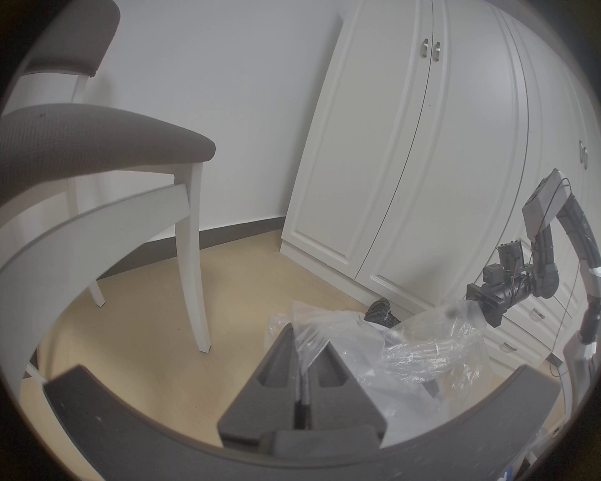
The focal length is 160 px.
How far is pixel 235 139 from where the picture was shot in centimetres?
56.3

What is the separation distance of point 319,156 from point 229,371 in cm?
75.7

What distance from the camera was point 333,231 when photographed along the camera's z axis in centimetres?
64.8

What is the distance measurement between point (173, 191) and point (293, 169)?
90.3 centimetres

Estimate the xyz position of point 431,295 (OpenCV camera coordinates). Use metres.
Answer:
(0.477, 0.198, 0.472)

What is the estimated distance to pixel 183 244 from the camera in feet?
0.637

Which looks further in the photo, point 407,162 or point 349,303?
point 349,303

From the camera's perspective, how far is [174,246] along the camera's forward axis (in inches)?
21.66

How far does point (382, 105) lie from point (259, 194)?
687 mm

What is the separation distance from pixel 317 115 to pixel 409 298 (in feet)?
2.646

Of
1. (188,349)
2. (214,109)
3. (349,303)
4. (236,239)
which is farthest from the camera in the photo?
(236,239)

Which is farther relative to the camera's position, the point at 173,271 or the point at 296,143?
the point at 296,143

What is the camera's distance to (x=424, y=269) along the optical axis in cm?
47.6

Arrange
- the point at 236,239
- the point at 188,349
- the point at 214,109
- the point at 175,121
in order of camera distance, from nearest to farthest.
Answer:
the point at 188,349
the point at 175,121
the point at 214,109
the point at 236,239

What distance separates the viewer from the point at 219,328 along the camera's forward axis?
15.35 inches

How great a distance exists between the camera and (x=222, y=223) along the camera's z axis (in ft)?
2.345

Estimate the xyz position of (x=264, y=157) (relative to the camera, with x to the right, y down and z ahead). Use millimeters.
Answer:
(-174, -408, 730)

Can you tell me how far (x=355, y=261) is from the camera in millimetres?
620

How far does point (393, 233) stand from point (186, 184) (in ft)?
1.907

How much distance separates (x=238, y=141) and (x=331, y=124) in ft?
1.254

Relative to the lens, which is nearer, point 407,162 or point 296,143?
point 407,162

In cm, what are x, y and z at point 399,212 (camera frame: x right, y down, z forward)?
(33.6, -9.6, 49.0)

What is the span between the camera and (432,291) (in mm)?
469
